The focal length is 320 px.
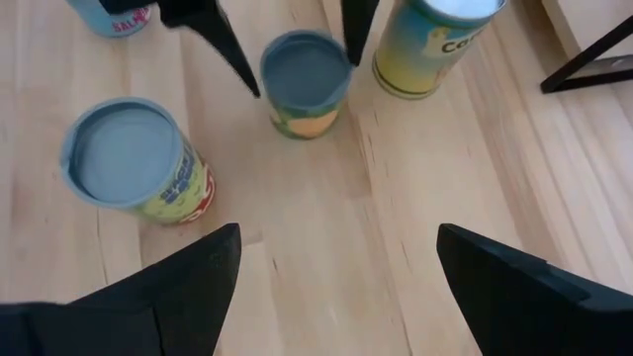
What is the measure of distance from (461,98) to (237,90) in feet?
0.665

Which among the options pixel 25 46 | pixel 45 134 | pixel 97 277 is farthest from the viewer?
pixel 25 46

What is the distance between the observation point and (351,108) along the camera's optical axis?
0.283 meters

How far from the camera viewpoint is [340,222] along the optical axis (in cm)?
25.5

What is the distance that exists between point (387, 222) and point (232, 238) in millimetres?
183

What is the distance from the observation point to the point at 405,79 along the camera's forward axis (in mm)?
266

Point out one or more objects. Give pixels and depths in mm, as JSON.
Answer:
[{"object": "yellow can", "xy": [434, 36], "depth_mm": 213}]

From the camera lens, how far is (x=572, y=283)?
0.065m

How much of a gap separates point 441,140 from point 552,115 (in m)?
0.113

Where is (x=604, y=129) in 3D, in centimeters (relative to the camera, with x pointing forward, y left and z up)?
(29.4, -26.9, 4.8)

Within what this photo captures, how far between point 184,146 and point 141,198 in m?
0.037

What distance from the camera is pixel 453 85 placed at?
29.6 cm

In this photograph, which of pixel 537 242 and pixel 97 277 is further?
pixel 537 242

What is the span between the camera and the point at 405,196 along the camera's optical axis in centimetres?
26.4

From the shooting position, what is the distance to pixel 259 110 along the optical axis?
276 mm

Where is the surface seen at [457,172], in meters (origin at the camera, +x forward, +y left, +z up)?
(0.273, -0.122, 0.007)

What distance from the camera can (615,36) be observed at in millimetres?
229

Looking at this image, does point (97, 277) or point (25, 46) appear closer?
point (97, 277)
